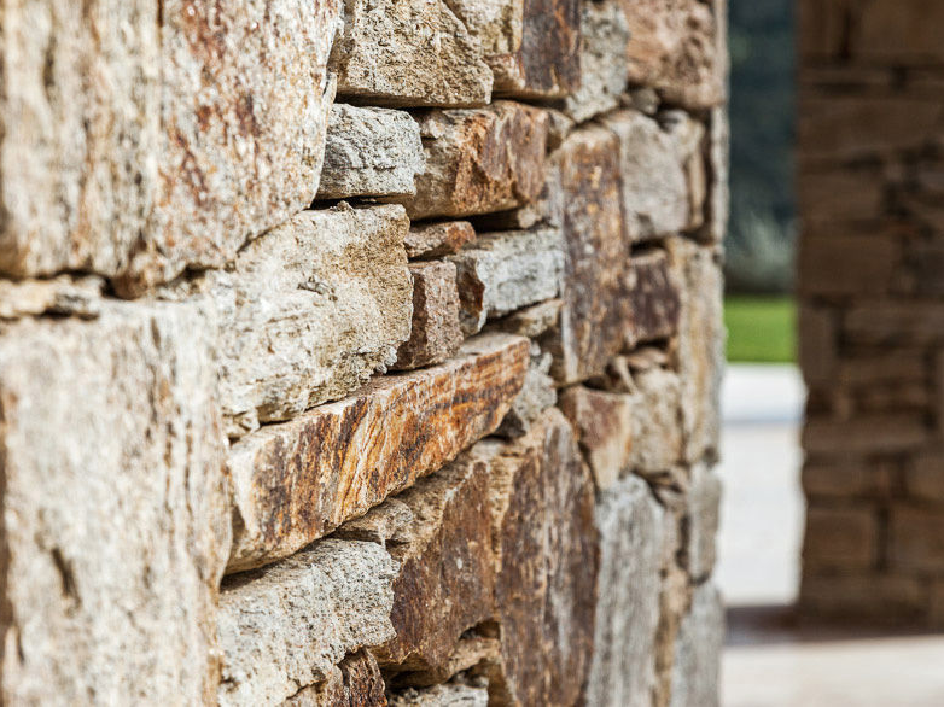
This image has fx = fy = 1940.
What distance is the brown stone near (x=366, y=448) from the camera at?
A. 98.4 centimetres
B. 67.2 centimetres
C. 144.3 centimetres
C
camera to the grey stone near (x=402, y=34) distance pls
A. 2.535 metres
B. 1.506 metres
B
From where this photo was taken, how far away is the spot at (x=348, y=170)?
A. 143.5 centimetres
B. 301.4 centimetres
A
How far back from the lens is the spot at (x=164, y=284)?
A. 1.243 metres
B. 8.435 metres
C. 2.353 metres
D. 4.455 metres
A
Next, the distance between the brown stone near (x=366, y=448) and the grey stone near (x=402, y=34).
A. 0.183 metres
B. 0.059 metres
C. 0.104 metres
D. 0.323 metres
D
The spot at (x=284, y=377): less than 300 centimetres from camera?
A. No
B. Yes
B
